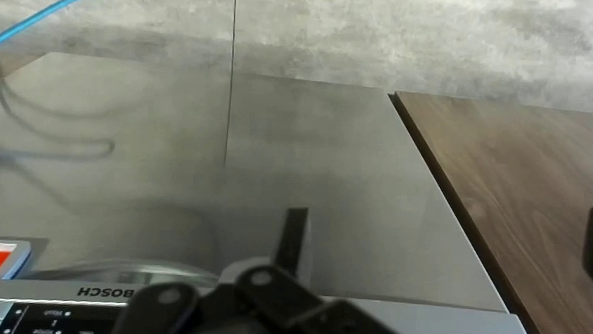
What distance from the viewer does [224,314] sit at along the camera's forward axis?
114 mm

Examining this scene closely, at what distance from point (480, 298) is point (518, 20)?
2.485 ft

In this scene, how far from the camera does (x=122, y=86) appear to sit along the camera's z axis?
81.0 cm

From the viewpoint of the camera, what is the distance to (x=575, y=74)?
3.378ft

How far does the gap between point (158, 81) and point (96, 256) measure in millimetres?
480

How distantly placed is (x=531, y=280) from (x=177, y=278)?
30.3cm

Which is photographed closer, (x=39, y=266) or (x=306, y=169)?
(x=39, y=266)

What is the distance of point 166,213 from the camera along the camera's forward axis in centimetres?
48.9

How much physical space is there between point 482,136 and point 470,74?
29.8 centimetres

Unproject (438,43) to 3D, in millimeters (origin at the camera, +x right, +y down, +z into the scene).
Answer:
(283, -247, 1004)

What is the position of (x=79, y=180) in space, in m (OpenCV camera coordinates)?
(-0.210, 0.013, 0.532)

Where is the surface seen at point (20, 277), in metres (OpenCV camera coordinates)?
(-0.194, 0.078, 0.393)

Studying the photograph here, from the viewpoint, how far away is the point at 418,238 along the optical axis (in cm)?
48.3

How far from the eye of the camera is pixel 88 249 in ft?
1.405

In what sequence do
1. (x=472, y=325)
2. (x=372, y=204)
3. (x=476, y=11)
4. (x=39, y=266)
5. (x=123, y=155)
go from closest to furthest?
(x=472, y=325), (x=39, y=266), (x=372, y=204), (x=123, y=155), (x=476, y=11)

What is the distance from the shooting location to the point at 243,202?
1.705 ft

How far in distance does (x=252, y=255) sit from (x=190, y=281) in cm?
5.8

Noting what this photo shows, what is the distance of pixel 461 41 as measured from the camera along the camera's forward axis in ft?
3.284

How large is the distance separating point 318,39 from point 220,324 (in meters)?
0.934

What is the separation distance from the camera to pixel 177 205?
504 millimetres

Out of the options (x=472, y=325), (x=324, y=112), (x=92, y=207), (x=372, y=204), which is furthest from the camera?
(x=324, y=112)

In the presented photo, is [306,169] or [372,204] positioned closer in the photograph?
[372,204]
